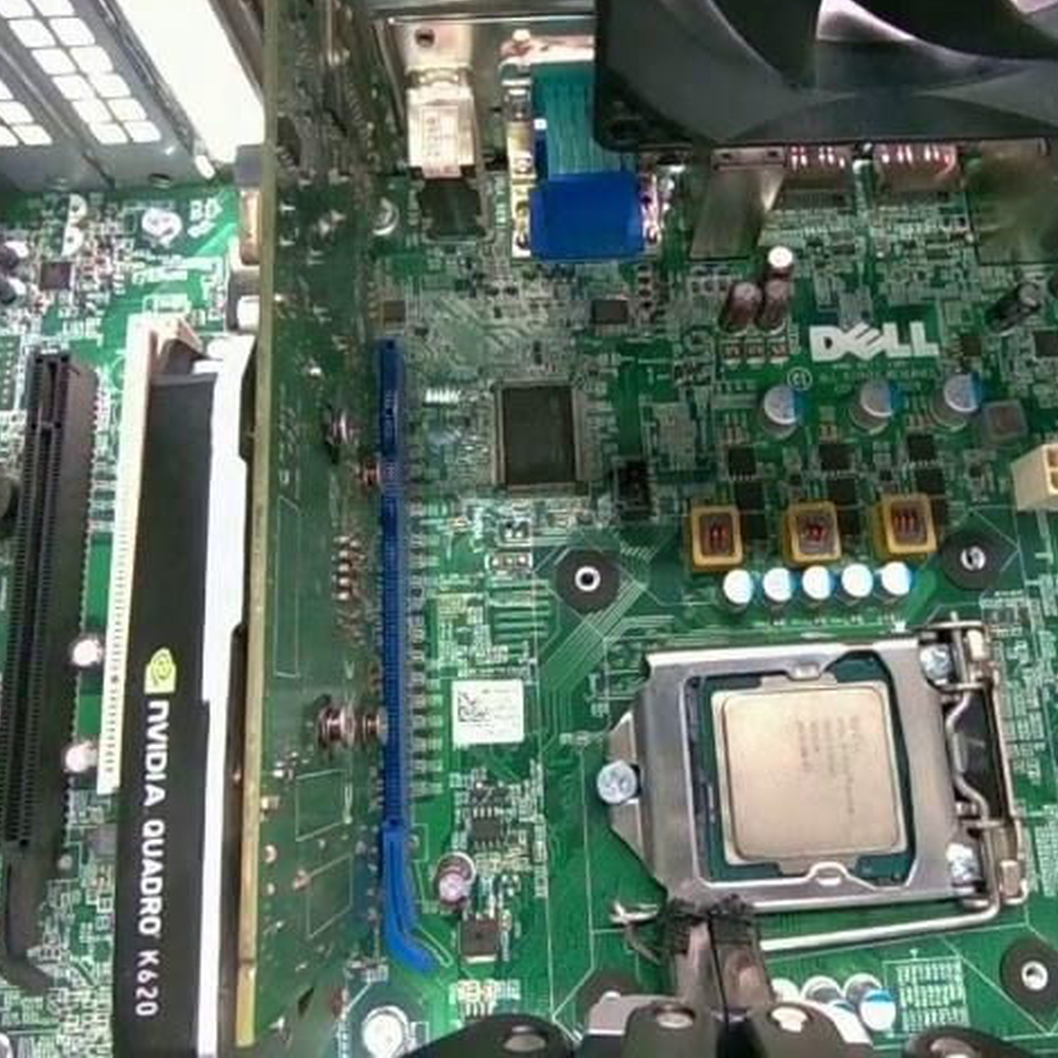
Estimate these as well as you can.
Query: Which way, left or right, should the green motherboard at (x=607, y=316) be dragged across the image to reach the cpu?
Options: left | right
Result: right
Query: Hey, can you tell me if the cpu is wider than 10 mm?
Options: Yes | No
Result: Yes
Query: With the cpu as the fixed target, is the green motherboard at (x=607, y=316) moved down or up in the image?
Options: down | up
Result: down
